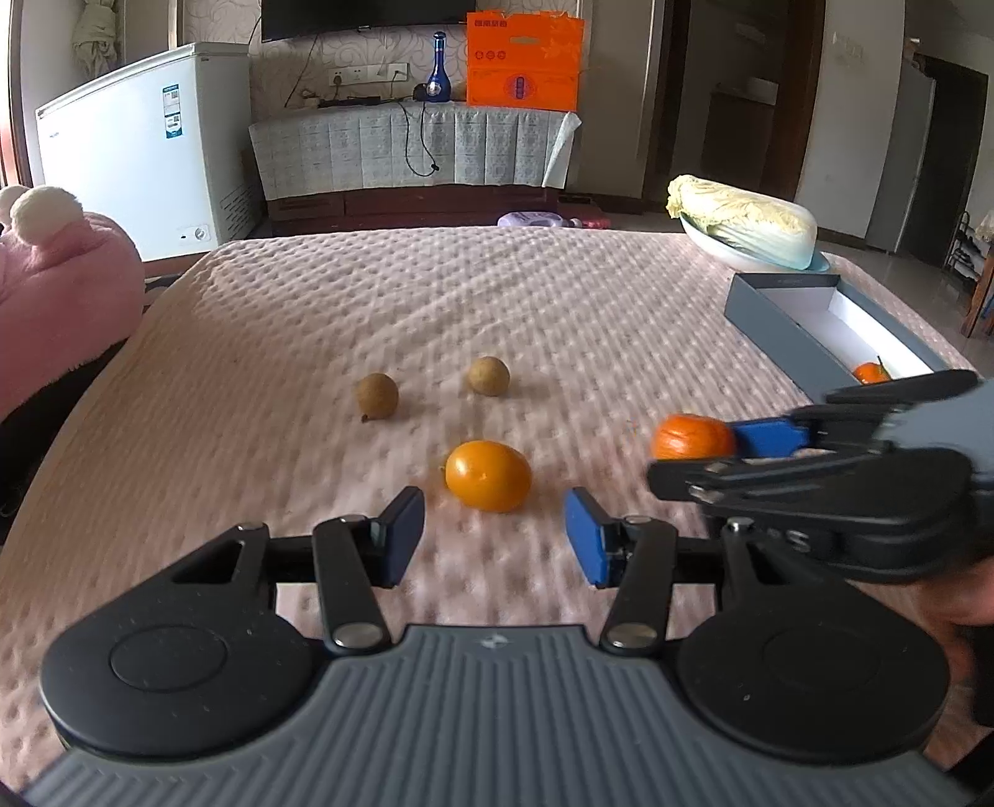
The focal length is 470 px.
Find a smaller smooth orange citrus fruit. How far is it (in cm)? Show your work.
Pixel: (488, 475)
Edges: (445, 465), (530, 486)
Size in pixels = sqrt((530 - 445)^2 + (486 - 465)^2) = 88 px
Physical size: about 3.9 cm
Distance = focal length * physical size / size in pixels = 470 * 3.9 / 88 = 20.8 cm
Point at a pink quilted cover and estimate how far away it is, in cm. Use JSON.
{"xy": [225, 416], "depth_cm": 24.9}
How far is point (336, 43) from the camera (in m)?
1.509
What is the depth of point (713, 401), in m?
0.285
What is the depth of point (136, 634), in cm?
4.7
